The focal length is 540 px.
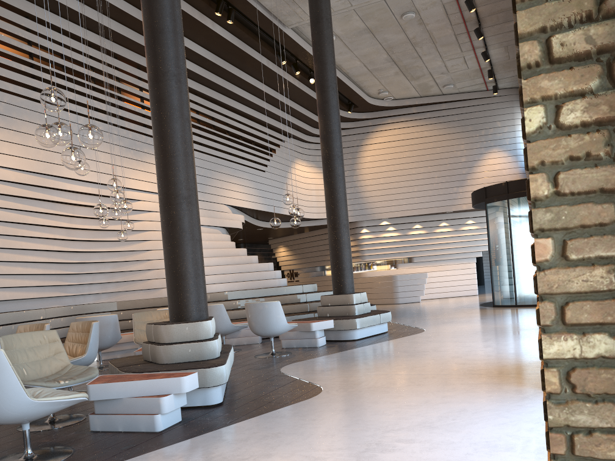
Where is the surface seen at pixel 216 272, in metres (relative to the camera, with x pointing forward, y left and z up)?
(10.68, 1.81, -0.83)

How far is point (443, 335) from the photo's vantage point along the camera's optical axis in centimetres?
797

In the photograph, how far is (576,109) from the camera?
4.75 feet

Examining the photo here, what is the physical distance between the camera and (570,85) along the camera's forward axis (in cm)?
146

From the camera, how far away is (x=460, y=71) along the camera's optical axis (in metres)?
14.8

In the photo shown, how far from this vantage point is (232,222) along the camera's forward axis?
1242 centimetres

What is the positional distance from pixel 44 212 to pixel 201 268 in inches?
166

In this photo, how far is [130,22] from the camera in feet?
31.1

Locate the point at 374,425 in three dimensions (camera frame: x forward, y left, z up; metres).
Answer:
(3.46, -0.45, -1.29)

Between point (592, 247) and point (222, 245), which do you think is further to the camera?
point (222, 245)

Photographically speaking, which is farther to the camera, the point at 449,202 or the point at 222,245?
the point at 449,202

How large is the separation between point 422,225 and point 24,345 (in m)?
14.3

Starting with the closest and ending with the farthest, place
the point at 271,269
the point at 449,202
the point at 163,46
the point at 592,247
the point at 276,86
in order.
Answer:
1. the point at 592,247
2. the point at 163,46
3. the point at 271,269
4. the point at 276,86
5. the point at 449,202

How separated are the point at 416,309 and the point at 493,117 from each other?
6.64m

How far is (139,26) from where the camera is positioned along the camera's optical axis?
9.67 metres

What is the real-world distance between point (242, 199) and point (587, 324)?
12023 millimetres

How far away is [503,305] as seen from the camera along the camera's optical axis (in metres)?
12.0

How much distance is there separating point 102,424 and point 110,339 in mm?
3652

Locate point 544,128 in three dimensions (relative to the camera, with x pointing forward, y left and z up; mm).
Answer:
(1494, -639, 273)

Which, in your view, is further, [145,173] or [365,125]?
[365,125]

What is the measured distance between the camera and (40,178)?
313 inches

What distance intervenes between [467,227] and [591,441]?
54.8 feet

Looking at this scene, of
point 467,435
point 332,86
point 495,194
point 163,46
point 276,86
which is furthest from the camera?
point 276,86
